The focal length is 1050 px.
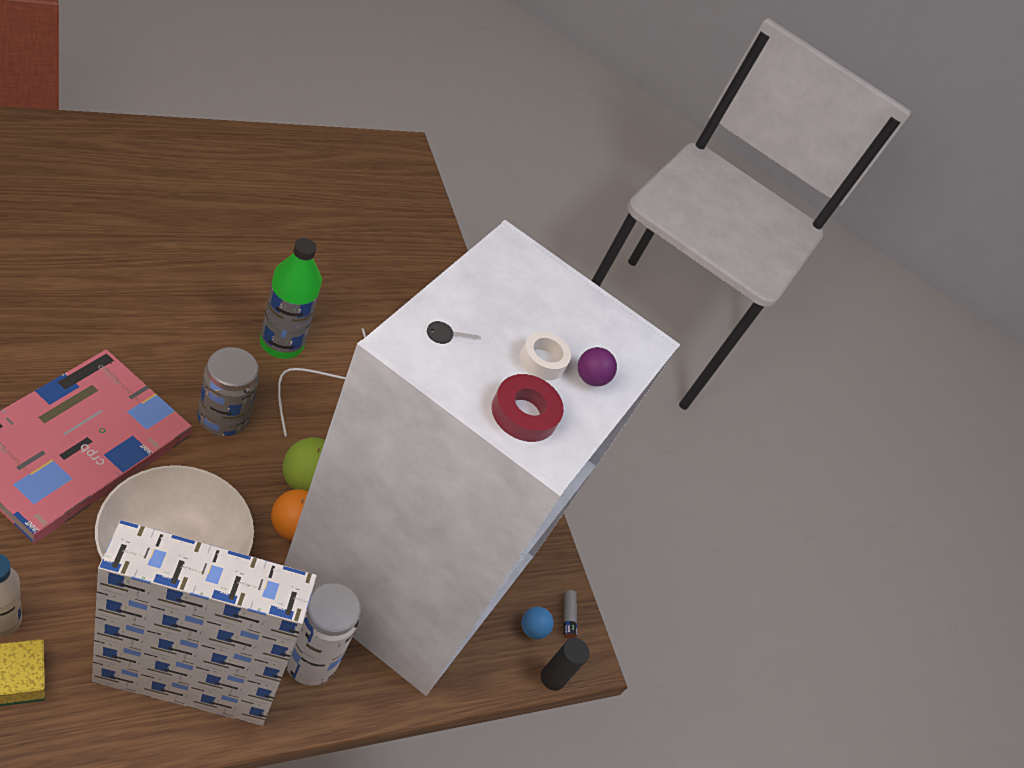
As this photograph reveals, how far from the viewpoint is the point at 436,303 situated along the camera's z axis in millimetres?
1062

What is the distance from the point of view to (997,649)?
8.846 ft

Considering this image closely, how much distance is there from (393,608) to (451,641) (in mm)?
82

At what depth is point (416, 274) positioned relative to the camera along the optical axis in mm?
1764

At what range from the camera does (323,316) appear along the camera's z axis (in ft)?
5.386

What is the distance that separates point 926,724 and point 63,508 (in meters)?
2.051

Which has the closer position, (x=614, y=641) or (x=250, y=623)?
(x=250, y=623)

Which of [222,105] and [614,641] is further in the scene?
[222,105]

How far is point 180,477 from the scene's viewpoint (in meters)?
1.343

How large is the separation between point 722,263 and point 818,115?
460 millimetres

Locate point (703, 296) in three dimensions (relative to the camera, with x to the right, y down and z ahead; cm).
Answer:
(58.4, -26.7, 318.9)

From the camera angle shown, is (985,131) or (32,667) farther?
(985,131)

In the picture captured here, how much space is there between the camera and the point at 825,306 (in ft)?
11.009

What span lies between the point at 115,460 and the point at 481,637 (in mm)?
529

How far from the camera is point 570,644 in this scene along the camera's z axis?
1324 millimetres

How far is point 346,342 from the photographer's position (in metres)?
1.624

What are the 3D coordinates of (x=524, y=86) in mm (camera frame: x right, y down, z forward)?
(43, -1015, 3569)
